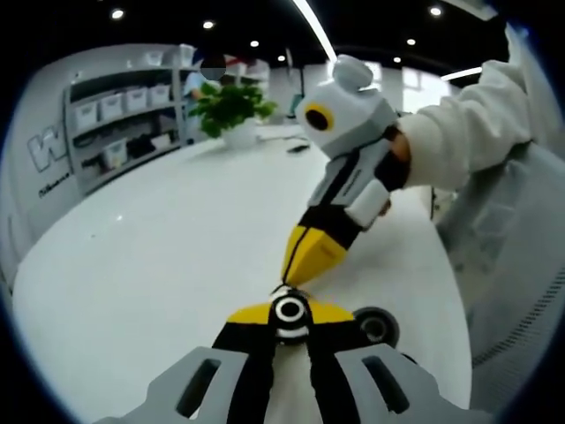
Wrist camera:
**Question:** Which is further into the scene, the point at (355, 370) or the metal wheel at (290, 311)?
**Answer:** the metal wheel at (290, 311)

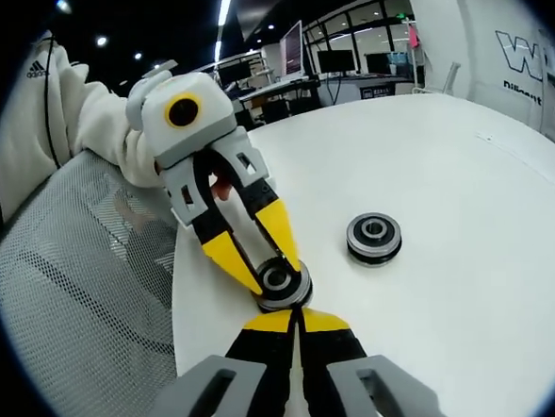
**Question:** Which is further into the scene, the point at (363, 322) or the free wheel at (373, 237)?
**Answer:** the free wheel at (373, 237)

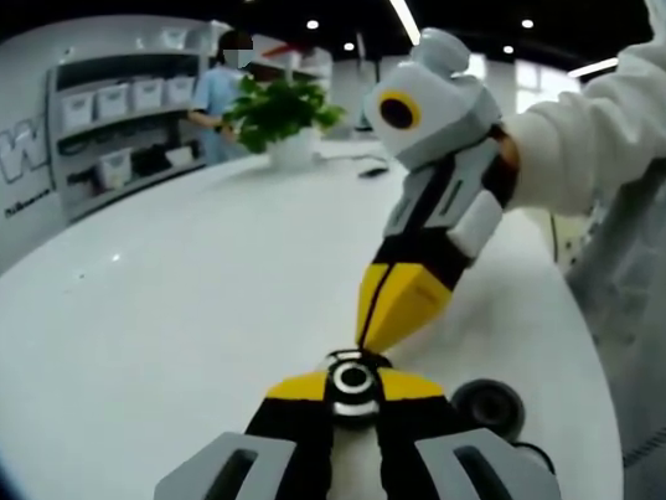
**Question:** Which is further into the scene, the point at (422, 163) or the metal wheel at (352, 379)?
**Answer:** the point at (422, 163)

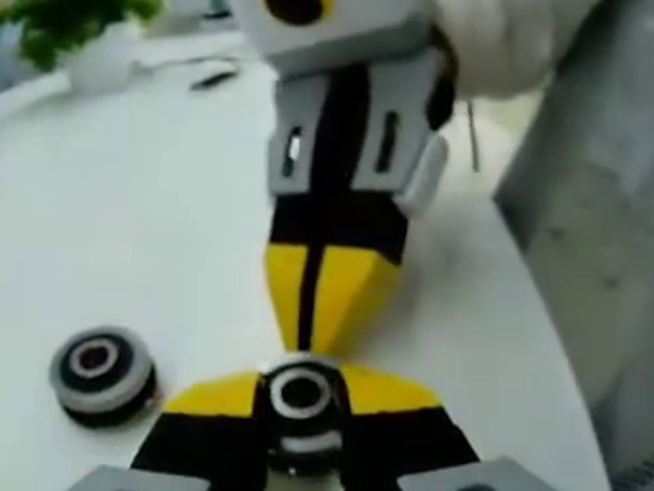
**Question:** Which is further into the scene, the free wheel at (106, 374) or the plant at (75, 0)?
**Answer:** the plant

